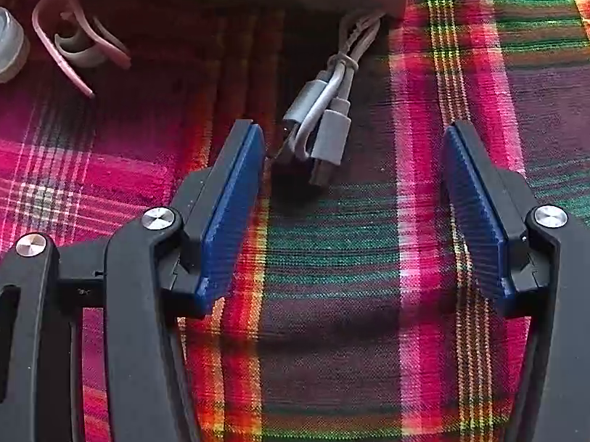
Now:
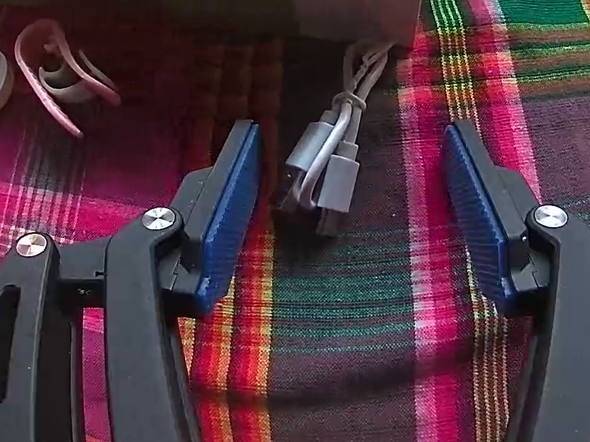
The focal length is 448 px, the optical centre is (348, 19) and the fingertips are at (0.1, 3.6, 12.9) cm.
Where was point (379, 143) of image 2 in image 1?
[370, 105]
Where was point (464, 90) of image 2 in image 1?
[451, 57]
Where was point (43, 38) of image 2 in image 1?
[60, 7]
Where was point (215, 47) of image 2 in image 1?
[221, 16]
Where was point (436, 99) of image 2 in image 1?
[424, 64]
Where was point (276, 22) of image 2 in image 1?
out of view
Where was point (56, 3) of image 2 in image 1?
out of view
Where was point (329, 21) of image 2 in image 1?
out of view
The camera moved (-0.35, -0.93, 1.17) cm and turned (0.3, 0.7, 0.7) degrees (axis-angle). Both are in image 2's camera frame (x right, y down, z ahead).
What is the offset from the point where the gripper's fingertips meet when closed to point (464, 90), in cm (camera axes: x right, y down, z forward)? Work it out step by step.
Same point in image 1: (451, 57)
Lens distortion: small
Without the rotation = (451, 57) rotated by (-0.3, -0.7, -0.7) degrees = (446, 58)
Parallax in y = 58 - 90 = -32 px
Pixels from centre = 58 - 19 = 39 px
Depth = (focal length × move down - pixels from centre × move ahead) / parallax = (448 × (-0.93) - 39 × 1.17) / (-32) = (-416.64 - 45.63) / (-32) = -462.27 / (-32) = 14.4 cm
Right of the camera ≈ 3.9 cm
Down from the camera ≈ 2.4 cm
Offset = (right, down, depth) - fingertips = (3.9, 2.4, 14.4) - (0.1, 3.6, 12.9) = (3.8, -1.2, 1.5) cm
Would closing now pinch that exact spot? no
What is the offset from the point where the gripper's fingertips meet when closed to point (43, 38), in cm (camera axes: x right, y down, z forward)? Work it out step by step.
Same point in image 1: (60, 7)
Lens distortion: too large to triangulate
Depth ≈ 13.6 cm
Right of the camera ≈ -11.2 cm
Down from the camera ≈ 0.7 cm
Offset = (right, down, depth) - fingertips = (-11.2, 0.7, 13.6) - (0.1, 3.6, 12.9) = (-11.3, -2.9, 0.7) cm
Would closing now pinch that exact spot? no
